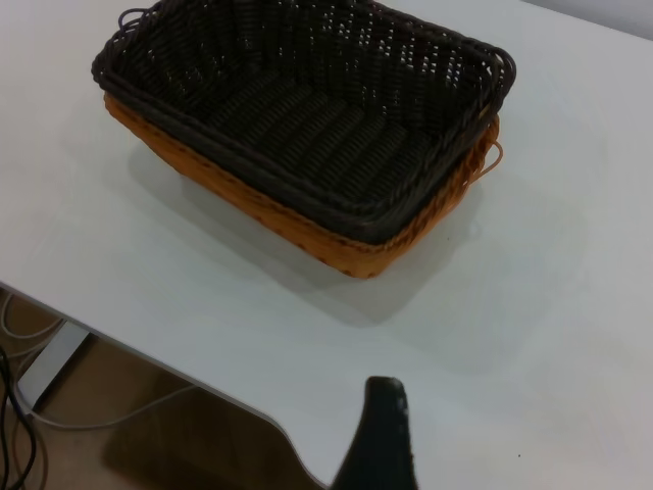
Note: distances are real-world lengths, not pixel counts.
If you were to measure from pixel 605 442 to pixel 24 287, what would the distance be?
475 mm

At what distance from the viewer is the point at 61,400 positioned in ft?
4.009

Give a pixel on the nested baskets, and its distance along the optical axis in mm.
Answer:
(306, 143), 575 mm

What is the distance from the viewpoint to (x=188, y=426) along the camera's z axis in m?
1.184

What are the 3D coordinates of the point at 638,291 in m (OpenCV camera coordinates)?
(0.260, 0.034, 0.513)

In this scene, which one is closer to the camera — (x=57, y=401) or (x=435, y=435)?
(x=435, y=435)

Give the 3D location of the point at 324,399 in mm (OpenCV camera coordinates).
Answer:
(3, 114, 476)

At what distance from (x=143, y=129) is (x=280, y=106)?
149 mm

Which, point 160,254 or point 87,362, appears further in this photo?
point 87,362

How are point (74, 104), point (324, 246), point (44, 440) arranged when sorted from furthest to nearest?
point (44, 440)
point (74, 104)
point (324, 246)

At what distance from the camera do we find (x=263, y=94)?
1.991 ft

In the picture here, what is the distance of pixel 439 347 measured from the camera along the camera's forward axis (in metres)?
0.493

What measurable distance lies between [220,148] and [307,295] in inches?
5.83

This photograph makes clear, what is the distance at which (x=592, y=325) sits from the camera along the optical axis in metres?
0.499

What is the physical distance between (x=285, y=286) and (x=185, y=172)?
0.127 meters

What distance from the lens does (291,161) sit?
564 millimetres

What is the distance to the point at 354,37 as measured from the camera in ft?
1.779

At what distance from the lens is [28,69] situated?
0.658m
